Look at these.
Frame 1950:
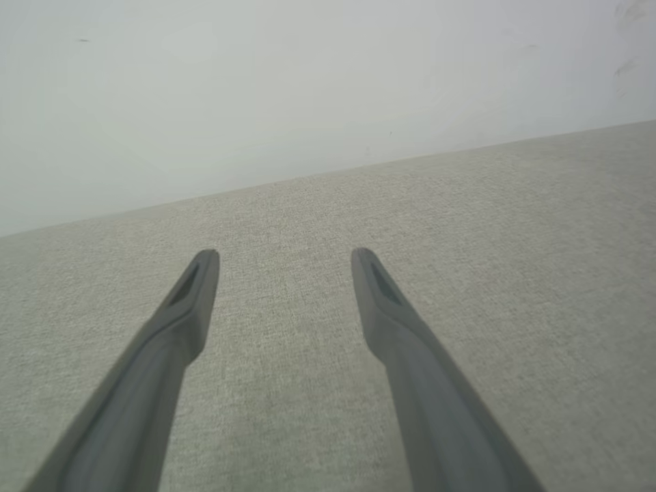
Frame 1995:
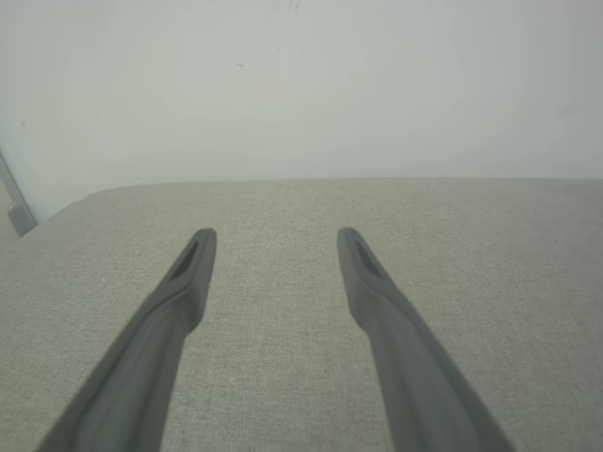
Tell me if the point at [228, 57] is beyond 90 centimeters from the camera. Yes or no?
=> No.
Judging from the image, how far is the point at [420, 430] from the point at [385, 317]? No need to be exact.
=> Roughly 2 centimeters.
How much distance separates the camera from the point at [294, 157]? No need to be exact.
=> Roughly 67 centimeters.
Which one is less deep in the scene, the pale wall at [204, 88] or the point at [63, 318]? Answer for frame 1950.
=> The point at [63, 318].
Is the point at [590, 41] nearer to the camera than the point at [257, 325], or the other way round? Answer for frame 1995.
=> The point at [257, 325].
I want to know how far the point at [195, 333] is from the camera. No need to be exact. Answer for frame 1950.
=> Roughly 8 centimeters.
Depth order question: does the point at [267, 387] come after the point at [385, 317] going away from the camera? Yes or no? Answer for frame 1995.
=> Yes.
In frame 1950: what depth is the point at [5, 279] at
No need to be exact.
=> Roughly 24 centimeters.
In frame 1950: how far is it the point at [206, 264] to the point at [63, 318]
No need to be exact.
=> Roughly 17 centimeters.
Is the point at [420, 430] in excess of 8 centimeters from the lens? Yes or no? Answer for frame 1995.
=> No.
